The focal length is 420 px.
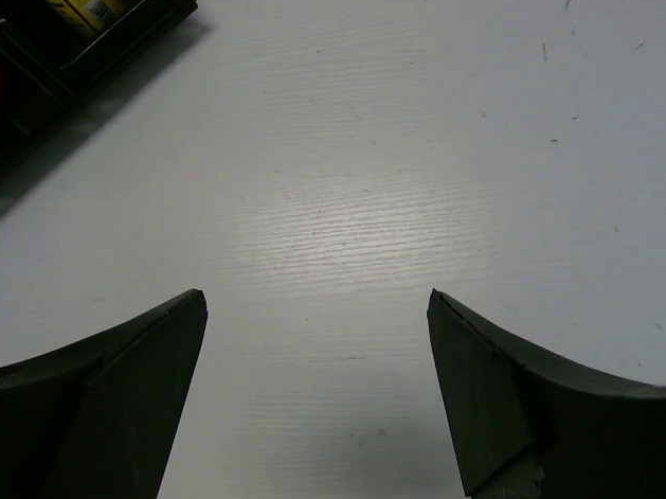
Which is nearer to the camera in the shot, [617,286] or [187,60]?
[617,286]

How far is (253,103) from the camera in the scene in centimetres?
33.0

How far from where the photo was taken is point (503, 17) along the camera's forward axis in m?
0.312

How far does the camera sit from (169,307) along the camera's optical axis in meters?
0.121

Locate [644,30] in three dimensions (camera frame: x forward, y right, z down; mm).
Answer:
(295, 222, -156)

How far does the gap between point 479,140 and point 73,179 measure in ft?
1.066

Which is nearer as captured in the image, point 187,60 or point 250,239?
point 250,239

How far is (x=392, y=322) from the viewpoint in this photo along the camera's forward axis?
287 mm

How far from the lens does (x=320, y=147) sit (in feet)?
1.036

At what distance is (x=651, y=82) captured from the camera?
0.288 metres

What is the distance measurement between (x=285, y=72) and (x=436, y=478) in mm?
315

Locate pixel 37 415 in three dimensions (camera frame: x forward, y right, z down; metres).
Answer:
(0.065, -0.047, 0.027)

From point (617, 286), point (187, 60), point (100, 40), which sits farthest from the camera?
point (187, 60)

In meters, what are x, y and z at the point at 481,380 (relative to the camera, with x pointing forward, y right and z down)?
(0.097, 0.035, 0.031)

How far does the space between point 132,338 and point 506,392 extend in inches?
3.28

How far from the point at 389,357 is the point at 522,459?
0.691 ft

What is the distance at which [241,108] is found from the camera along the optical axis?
33.1 cm

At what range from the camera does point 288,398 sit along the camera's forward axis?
0.289 metres

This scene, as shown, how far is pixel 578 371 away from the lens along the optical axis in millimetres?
79

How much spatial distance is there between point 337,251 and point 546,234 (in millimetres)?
145

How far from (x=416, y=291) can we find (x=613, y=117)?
0.184 m

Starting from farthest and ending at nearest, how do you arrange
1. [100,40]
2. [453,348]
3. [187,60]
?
[187,60], [100,40], [453,348]

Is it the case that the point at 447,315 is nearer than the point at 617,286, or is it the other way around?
the point at 447,315
